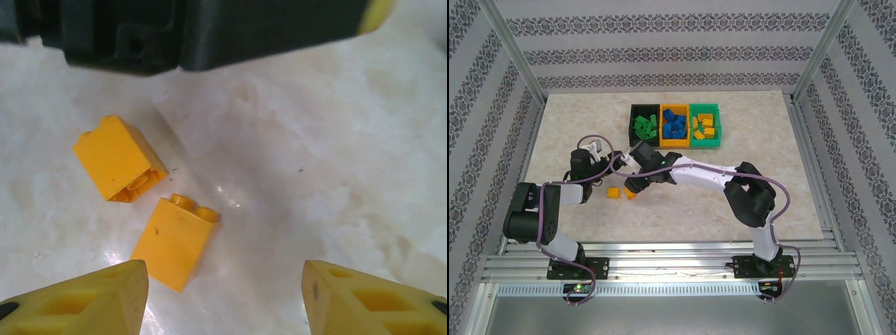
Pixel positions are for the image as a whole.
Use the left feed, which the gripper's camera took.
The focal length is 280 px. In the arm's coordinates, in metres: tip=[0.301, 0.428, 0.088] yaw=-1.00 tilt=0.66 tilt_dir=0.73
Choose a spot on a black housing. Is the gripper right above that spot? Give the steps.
Black housing: pixel (195, 27)
Where the gripper would land: (238, 253)
Error right in the picture ≈ 0.001 m
Error up in the picture ≈ 0.049 m
Picture right, in the arm's axes = (cos(yaw), sin(yaw)) = (cos(-1.00), sin(-1.00)) = (0.540, -0.841)
Picture up, in the arm's axes = (-sin(yaw), cos(yaw)) = (0.841, 0.540)
Move = error right × picture right + error up × picture up = 0.001 × (0.540, -0.841) + 0.049 × (0.841, 0.540) = (0.042, 0.026) m
Goal = tip + move = (0.301, 0.428) + (0.042, 0.026) = (0.343, 0.454) m
Distance to move = √(0.042² + 0.026²) = 0.049 m
Lined up (within 0.02 m)? 0.049 ≥ 0.02, so no
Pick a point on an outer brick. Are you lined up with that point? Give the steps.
Outer brick: pixel (118, 157)
Where the gripper would land: (238, 253)
Error right in the picture ≈ -0.064 m
Error up in the picture ≈ 0.053 m
Picture right, in the arm's axes = (cos(yaw), sin(yaw)) = (cos(-1.00), sin(-1.00)) = (0.540, -0.841)
Picture up, in the arm's axes = (-sin(yaw), cos(yaw)) = (0.841, 0.540)
Move = error right × picture right + error up × picture up = -0.064 × (0.540, -0.841) + 0.053 × (0.841, 0.540) = (0.010, 0.082) m
Goal = tip + move = (0.301, 0.428) + (0.010, 0.082) = (0.311, 0.510) m
Distance to move = √(0.010² + 0.082²) = 0.083 m
Lined up (within 0.02 m)? 0.083 ≥ 0.02, so no
